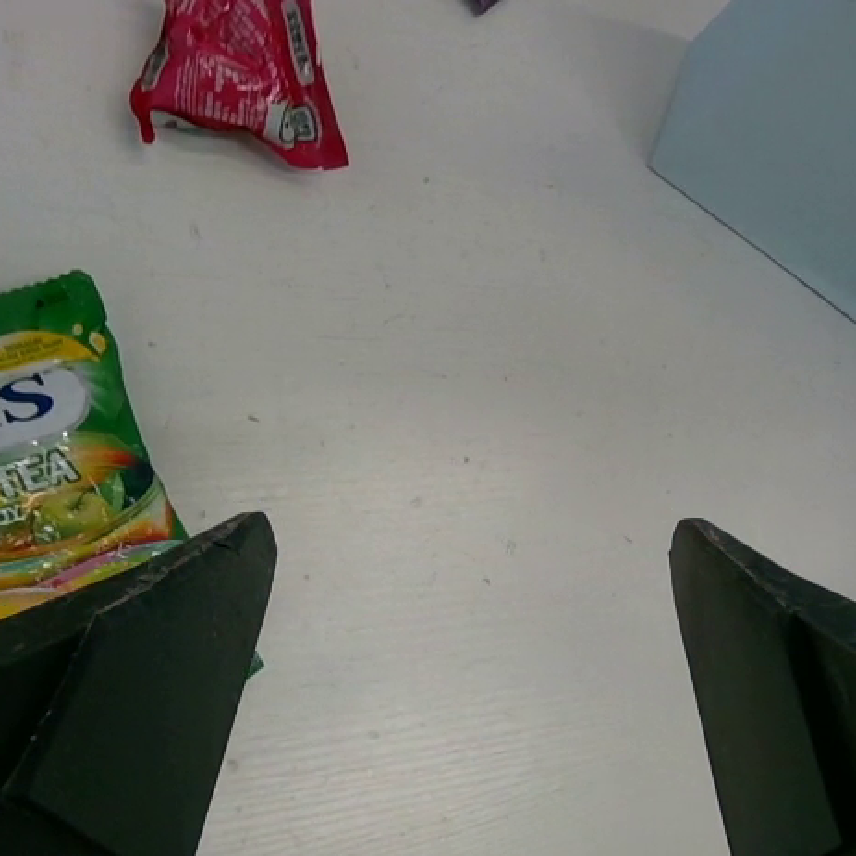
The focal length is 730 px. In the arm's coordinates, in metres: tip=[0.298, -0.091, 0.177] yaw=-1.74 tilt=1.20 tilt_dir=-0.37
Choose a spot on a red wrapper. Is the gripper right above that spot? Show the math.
Red wrapper: pixel (232, 65)
Going straight down, the gripper lands at: (293, 587)
Offset right in the image ≈ -0.050 m
Offset up in the image ≈ 0.197 m
Image right, in the arm's axes = (cos(yaw), sin(yaw)) = (cos(-1.74), sin(-1.74)) = (-0.168, -0.986)
Image up, in the arm's axes = (-sin(yaw), cos(yaw)) = (0.986, -0.168)
Move = offset right × image right + offset up × image up = -0.050 × (-0.168, -0.986) + 0.197 × (0.986, -0.168) = (0.203, 0.016) m
New position = tip + move = (0.298, -0.091) + (0.203, 0.016) = (0.501, -0.075) m
Length of the move = √(0.203² + 0.016²) = 0.204 m
Lined up (within 0.02 m)? 0.204 ≥ 0.02, so no
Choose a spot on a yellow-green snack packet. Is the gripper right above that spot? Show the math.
Yellow-green snack packet: pixel (41, 500)
Going straight down, the gripper lands at: (293, 587)
Offset right in the image ≈ -0.089 m
Offset up in the image ≈ 0.020 m
Image right, in the arm's axes = (cos(yaw), sin(yaw)) = (cos(-1.74), sin(-1.74)) = (-0.168, -0.986)
Image up, in the arm's axes = (-sin(yaw), cos(yaw)) = (0.986, -0.168)
Move = offset right × image right + offset up × image up = -0.089 × (-0.168, -0.986) + 0.020 × (0.986, -0.168) = (0.035, 0.084) m
New position = tip + move = (0.298, -0.091) + (0.035, 0.084) = (0.333, -0.007) m
Length of the move = √(0.035² + 0.084²) = 0.091 m
Lined up (within 0.02 m)? 0.091 ≥ 0.02, so no
